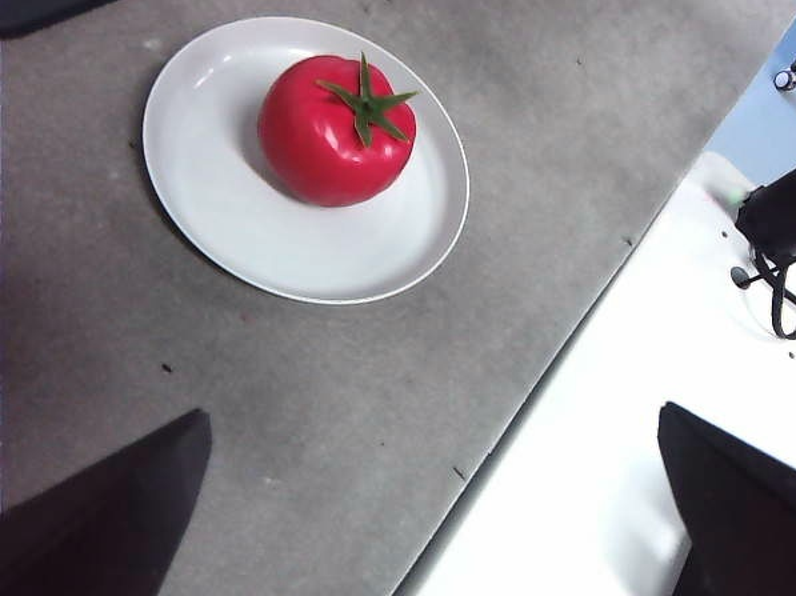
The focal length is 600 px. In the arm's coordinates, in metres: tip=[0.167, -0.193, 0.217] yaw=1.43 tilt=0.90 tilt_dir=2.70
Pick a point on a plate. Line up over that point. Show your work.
Plate: at (363, 252)
Spot straight below the gripper: (294, 524)
Offset right in the picture ≈ 0.023 m
Offset up in the picture ≈ 0.147 m
Picture right, in the arm's axes = (cos(yaw), sin(yaw)) = (cos(1.43), sin(1.43)) = (0.140, 0.990)
Picture up, in the arm's axes = (-sin(yaw), cos(yaw)) = (-0.990, 0.140)
Move = offset right × picture right + offset up × picture up = 0.023 × (0.140, 0.990) + 0.147 × (-0.990, 0.140) = (-0.142, 0.043) m
New position = tip + move = (0.167, -0.193) + (-0.142, 0.043) = (0.025, -0.150) m
Length of the move = √((-0.142)² + 0.043²) = 0.148 m
Lined up already (within 0.02 m)? 0.148 ≥ 0.02, so no
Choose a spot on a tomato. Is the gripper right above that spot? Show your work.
Tomato: at (336, 135)
Spot straight below the gripper: (294, 524)
Offset right in the picture ≈ -0.008 m (measured in the arm's xy plane; from this camera angle, the point appears right of the landing spot)
Offset up in the picture ≈ 0.178 m
Picture right, in the arm's axes = (cos(yaw), sin(yaw)) = (cos(1.43), sin(1.43)) = (0.140, 0.990)
Picture up, in the arm's axes = (-sin(yaw), cos(yaw)) = (-0.990, 0.140)
Move = offset right × picture right + offset up × picture up = -0.008 × (0.140, 0.990) + 0.178 × (-0.990, 0.140) = (-0.177, 0.017) m
New position = tip + move = (0.167, -0.193) + (-0.177, 0.017) = (-0.010, -0.176) m
Length of the move = √((-0.177)² + 0.017²) = 0.178 m
Lined up (within 0.02 m)? 0.178 ≥ 0.02, so no
